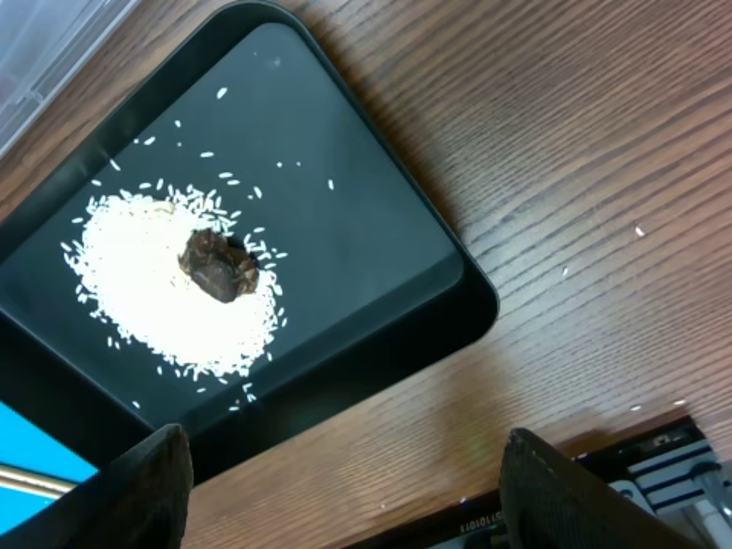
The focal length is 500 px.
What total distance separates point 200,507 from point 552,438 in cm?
27.8

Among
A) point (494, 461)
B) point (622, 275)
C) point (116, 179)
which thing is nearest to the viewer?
point (116, 179)

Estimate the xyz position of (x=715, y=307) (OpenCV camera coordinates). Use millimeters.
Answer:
(199, 19, 290)

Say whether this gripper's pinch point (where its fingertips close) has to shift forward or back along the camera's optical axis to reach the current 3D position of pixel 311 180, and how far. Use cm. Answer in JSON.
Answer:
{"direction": "forward", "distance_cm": 15.7}

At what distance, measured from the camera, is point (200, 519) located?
15.87 inches

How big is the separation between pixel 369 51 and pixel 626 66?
115 millimetres

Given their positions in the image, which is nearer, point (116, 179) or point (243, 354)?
point (116, 179)

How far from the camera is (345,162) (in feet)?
0.808

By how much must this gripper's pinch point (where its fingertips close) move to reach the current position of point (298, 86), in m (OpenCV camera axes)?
(-0.027, -0.122, 0.133)

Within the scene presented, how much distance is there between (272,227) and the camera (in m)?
0.264

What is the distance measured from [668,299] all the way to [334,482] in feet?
0.848

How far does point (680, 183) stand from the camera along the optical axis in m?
0.253

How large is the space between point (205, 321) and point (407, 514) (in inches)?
8.50

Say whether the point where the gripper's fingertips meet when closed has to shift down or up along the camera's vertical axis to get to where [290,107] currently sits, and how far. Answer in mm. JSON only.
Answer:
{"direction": "up", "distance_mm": 114}

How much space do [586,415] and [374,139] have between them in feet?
0.766

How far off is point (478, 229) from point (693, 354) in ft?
0.530

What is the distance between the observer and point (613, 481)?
0.337 meters

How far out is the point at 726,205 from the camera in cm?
25.8

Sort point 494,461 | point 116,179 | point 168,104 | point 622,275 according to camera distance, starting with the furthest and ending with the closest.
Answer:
point 494,461 → point 622,275 → point 116,179 → point 168,104

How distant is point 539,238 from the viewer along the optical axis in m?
0.269

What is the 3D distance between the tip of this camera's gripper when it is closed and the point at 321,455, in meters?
0.285

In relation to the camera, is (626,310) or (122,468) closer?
(122,468)

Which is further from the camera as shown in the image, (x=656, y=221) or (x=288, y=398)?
(x=288, y=398)

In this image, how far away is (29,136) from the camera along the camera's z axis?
0.792 feet

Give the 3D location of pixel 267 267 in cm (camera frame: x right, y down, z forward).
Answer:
(-5.6, -0.4, 27.7)

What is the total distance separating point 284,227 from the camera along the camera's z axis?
0.264 metres

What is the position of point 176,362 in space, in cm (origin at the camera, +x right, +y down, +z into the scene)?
(-12.3, 5.7, 31.3)
